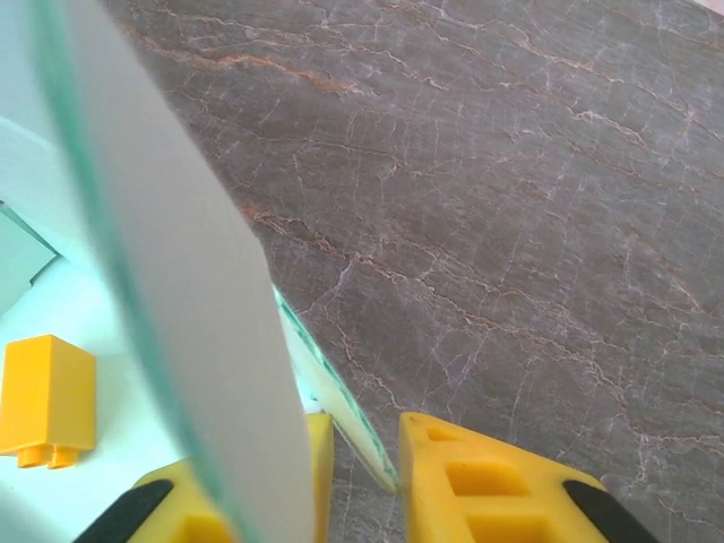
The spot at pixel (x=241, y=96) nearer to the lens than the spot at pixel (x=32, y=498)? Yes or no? no
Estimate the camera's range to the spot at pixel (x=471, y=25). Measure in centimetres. 29.4
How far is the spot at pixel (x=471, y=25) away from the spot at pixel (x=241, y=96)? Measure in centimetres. 16.0
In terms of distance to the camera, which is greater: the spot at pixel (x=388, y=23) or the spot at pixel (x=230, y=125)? spot at pixel (x=388, y=23)
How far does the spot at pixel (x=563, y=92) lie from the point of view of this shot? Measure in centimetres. 27.0
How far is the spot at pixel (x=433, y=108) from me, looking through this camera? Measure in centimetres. 25.9
